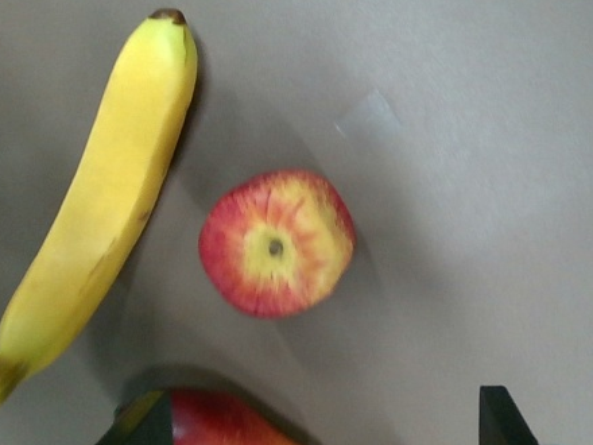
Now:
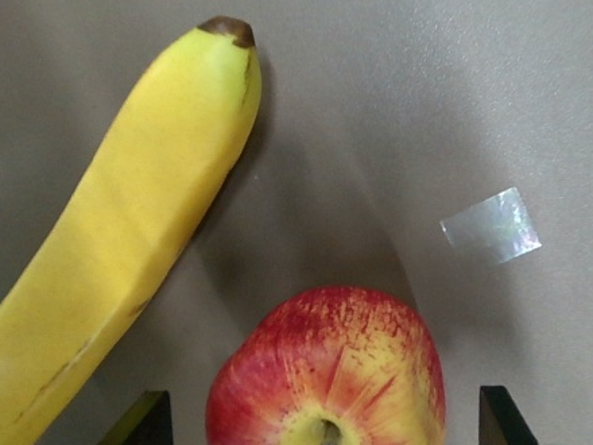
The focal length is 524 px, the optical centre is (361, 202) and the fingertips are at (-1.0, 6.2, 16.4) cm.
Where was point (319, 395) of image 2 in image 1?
[262, 216]
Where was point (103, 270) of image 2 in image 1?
[116, 189]
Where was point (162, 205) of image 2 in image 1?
[147, 136]
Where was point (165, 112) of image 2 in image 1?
[138, 74]
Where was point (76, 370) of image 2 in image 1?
[110, 260]
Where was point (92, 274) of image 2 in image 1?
[110, 193]
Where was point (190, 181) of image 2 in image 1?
[162, 116]
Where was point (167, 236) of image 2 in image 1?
[155, 156]
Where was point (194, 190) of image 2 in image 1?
[166, 122]
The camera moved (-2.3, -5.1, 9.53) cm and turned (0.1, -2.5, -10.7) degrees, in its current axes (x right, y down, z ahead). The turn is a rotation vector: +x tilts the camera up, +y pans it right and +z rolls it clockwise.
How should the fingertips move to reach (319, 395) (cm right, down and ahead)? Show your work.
In image 1: (262, 216)
Lens distortion: small
Corrected for the turn = (262, 216) rotated by (-0.1, 2.5, 10.7) degrees = (284, 200)
Shift in y = 200 - 395 = -195 px
Pixels from centre = 200 - 202 = -2 px
Depth = (focal length · move down - pixels from centre · move ahead) / shift = (524 · (-5.1) - (-2) · 9.53) / (-195) = (-2672.4 - (-19.06)) / (-195) = -2653.34 / (-195) = 13.6 cm
Right of the camera = (x - centre x) · depth / focal length = (319 - 361) · 13.6 / 524 = -1.1 cm
Down from the camera = (y - centre y) · depth / focal length = (395 - 202) · 13.6 / 524 = 5.0 cm
Offset = (right, down, depth) - fingertips = (-1.1, 5.0, 13.6) - (-1.0, 6.2, 16.4) = (-0.1, -1.2, -2.8) cm
If I closed now, would that point be between the fingertips? maybe
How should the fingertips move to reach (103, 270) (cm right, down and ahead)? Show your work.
In image 1: (116, 189)
Lens distortion: small
Corrected for the turn = (116, 189) rotated by (-0.1, 2.5, 10.7) degrees = (150, 148)
Shift in y = 148 - 270 = -122 px
Pixels from centre = 148 - 202 = -54 px
Depth = (focal length · move down - pixels from centre · move ahead) / shift = (524 · (-5.1) - (-54) · 9.53) / (-122) = (-2672.4 - (-514.62)) / (-122) = -2157.78 / (-122) = 17.7 cm
Right of the camera = (x - centre x) · depth / focal length = (103 - 361) · 17.7 / 524 = -8.7 cm
Down from the camera = (y - centre y) · depth / focal length = (270 - 202) · 17.7 / 524 = 2.3 cm
Offset = (right, down, depth) - fingertips = (-8.7, 2.3, 17.7) - (-1.0, 6.2, 16.4) = (-7.7, -3.9, 1.3) cm
If I closed now, would that point be between the fingertips? no
